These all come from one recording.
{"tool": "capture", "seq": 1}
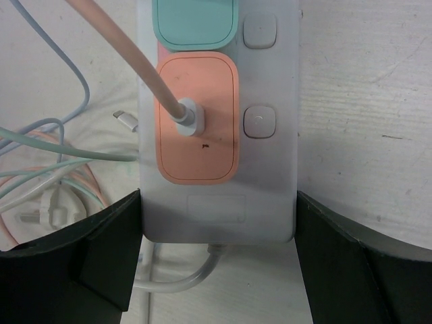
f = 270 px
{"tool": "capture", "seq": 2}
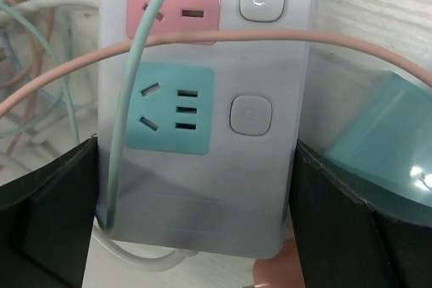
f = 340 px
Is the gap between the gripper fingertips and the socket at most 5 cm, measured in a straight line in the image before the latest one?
yes
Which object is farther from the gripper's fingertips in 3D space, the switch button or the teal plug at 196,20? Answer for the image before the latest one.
the teal plug
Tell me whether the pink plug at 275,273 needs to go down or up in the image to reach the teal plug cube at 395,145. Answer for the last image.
up
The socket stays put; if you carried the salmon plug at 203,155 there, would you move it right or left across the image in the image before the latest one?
right
